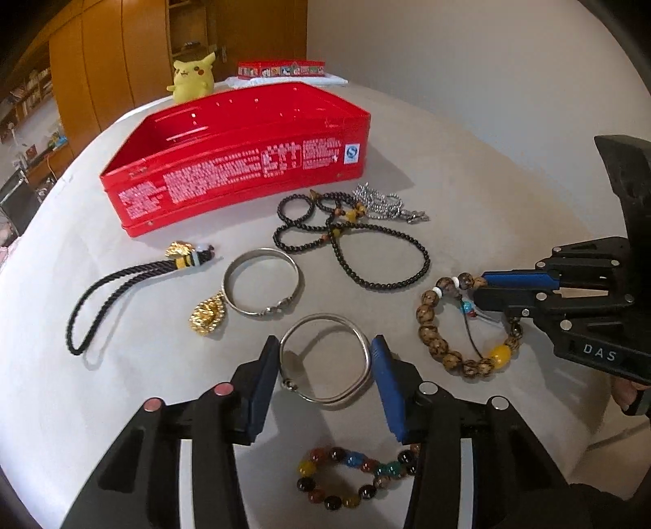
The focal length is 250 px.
In three-dimensional space, how far apart are the surface at [136, 282] and the surface at [264, 153]? Use cm. Return JSON.
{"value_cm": 14.1}
Which one is farther, camera-wise: the surface at [462, 246] or the surface at [384, 303]? Return JSON.
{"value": "surface at [462, 246]"}
how far apart the surface at [188, 163] and the surface at [384, 303]
Use cm. Return JSON.
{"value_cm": 17.5}
Please determine whether the surface at [161, 211] is closer to the camera than the surface at [136, 282]. Return JSON.
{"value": false}
In three-dimensional space, how far apart are the surface at [375, 437] and the surface at [462, 246]? Use cm. Return JSON.
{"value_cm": 15.9}
Is the surface at [264, 153] less than 10 cm away from where the picture was taken? Return JSON.
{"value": false}
Depth estimate for the surface at [375, 437], please. Use cm. Return JSON.
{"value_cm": 10.1}
